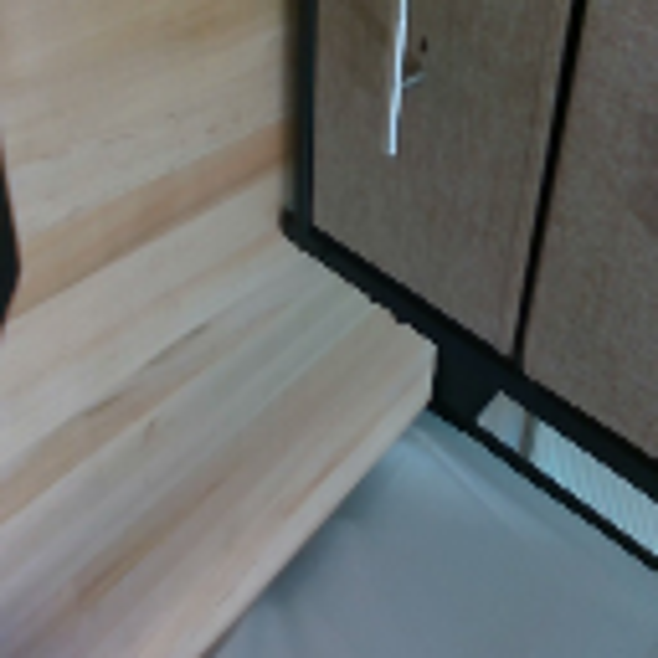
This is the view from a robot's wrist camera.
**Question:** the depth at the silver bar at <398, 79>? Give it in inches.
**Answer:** I'd estimate 17.9 in.

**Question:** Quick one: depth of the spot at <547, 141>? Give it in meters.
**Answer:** 0.404 m.

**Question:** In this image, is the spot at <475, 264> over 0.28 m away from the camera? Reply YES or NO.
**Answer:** YES

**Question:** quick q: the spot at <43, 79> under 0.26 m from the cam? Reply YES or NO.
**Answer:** NO

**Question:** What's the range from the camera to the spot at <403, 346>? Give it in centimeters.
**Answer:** About 82.5 cm.

